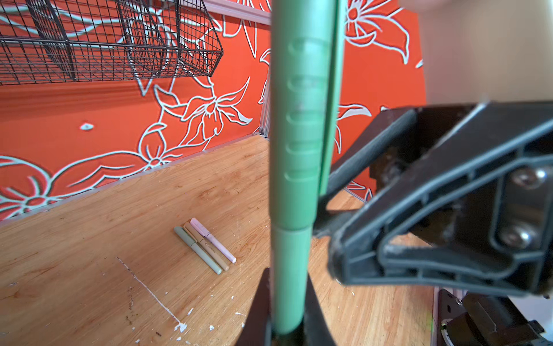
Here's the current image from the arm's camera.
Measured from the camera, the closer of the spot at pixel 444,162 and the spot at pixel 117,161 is the spot at pixel 444,162.
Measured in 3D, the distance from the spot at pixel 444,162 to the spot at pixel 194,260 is 42.9cm.
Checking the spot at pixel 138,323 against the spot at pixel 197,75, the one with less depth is the spot at pixel 138,323.
